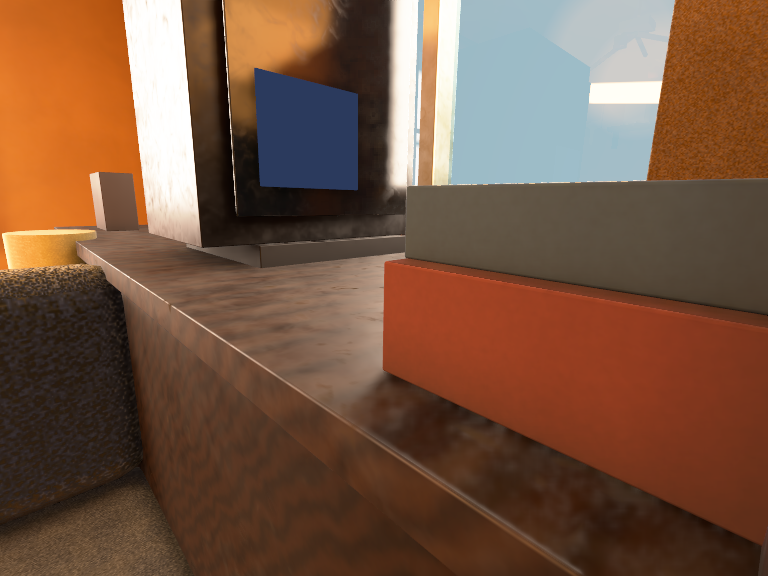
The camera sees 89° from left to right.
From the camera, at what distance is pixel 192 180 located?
61.9 centimetres

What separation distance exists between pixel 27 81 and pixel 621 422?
3.132 meters

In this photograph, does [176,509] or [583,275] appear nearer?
[583,275]

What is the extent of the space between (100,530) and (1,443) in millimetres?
229

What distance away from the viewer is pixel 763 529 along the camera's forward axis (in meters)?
0.139

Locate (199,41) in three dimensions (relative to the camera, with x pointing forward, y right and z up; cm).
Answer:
(57.9, -27.5, 36.7)

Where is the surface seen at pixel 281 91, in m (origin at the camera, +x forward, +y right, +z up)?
(0.642, -0.169, 0.324)

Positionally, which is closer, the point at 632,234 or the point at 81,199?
the point at 632,234

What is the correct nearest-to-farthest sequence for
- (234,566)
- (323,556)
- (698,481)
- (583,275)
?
(698,481), (583,275), (323,556), (234,566)

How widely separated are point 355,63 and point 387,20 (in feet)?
0.415

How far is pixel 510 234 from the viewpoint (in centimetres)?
21.5

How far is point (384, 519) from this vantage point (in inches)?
9.27

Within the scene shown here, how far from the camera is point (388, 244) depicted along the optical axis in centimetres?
89.2

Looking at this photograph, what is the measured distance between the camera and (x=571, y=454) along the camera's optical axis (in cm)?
18.6

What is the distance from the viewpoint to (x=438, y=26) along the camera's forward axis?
1106 millimetres

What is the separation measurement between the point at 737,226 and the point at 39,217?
10.095ft

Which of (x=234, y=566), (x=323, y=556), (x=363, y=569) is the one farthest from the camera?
(x=234, y=566)

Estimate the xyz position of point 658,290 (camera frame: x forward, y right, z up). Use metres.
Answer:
(0.168, 0.119, -0.001)

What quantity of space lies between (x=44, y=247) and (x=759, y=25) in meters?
1.551

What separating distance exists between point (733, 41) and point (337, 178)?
704 millimetres

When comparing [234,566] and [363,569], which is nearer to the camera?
[363,569]

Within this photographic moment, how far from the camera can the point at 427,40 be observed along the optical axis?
1.138 m

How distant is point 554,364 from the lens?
18.6cm
